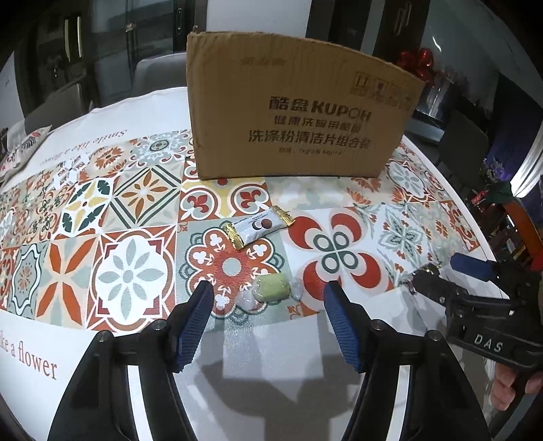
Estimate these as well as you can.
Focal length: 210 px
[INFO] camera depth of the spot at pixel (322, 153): 20.3 cm
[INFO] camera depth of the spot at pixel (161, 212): 18.3 cm
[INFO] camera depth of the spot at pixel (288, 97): 14.7 cm
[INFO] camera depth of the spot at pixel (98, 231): 16.1 cm
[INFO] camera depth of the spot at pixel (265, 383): 11.1 cm
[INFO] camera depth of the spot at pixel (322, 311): 14.5 cm
